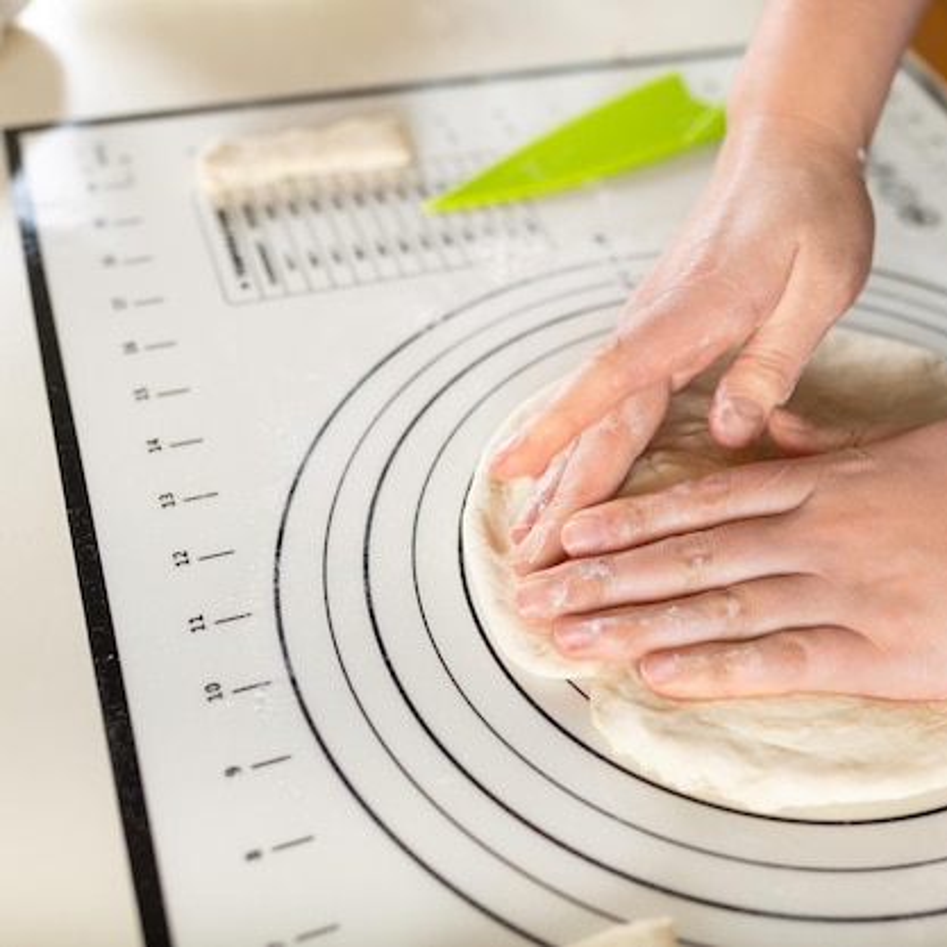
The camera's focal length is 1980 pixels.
[request] Is the green plastic scraper nearer to the point the photo was taken from than the dough located at x=786, y=725?
[reply] no
[request] Which object, the point at x=114, y=725 or the point at x=194, y=87, has more distance to the camera?
[reply] the point at x=194, y=87
[request] Distance between the dough located at x=786, y=725 and the green plastic scraper located at x=596, y=146 please
In cm, please.
[reply] 29.2 centimetres
[request] How far away from the viewer does the point at x=35, y=559 sit (cm)?
[reply] 55.1 centimetres
[request] the depth at the point at x=786, y=512 (cm)?
[reply] 54.3 centimetres
[request] The point at x=35, y=559 and the point at x=114, y=725: distance (cm)?
[reply] 6.6 centimetres
